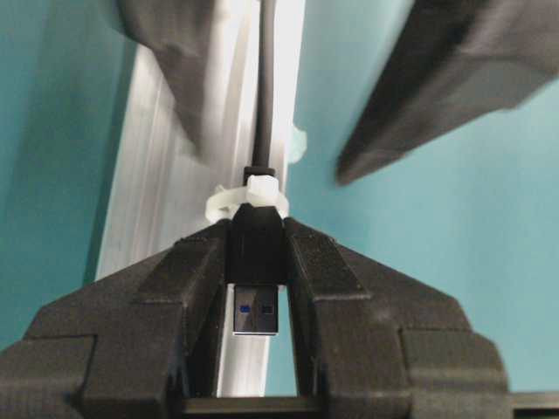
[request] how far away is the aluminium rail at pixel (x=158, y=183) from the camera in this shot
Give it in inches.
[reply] Estimated at 7.6 inches.
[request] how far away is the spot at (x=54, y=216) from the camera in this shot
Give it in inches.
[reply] The camera is 8.2 inches from the spot at (x=54, y=216).
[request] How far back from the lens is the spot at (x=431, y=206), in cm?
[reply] Somewhere near 23.0 centimetres.
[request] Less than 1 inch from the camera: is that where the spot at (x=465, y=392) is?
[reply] no
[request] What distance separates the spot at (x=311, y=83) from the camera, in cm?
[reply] 23.6 centimetres from the camera.
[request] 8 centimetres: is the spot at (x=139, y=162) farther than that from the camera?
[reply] yes
